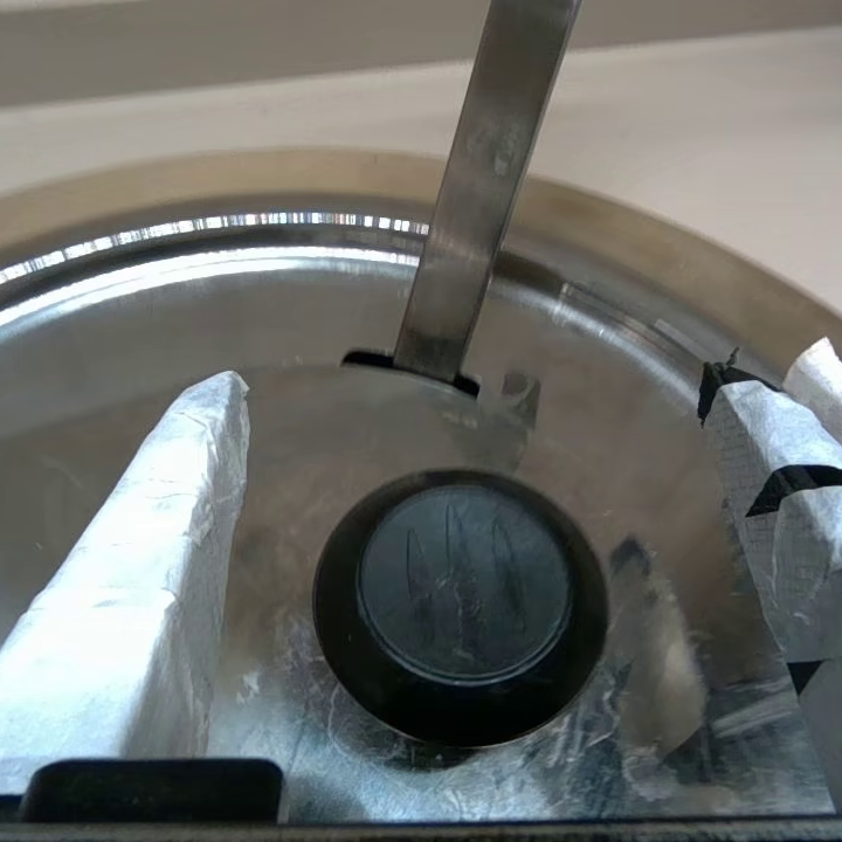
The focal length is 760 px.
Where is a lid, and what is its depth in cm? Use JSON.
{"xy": [54, 338], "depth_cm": 16.7}
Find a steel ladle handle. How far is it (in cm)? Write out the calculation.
Position in the image: (487, 174)
Endpoints: (445, 170), (518, 193)
Apparent span = sqrt((518 - 445)^2 + (193 - 170)^2) = 77 px
Real span ≈ 1.5 cm
Distance from the camera = focal length * real span / apparent span = 760 * 1.5 / 77 = 14.8 cm
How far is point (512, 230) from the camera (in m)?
0.183
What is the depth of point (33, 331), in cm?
16.8
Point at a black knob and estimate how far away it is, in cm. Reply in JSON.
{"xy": [463, 602], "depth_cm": 10.6}
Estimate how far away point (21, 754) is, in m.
0.061
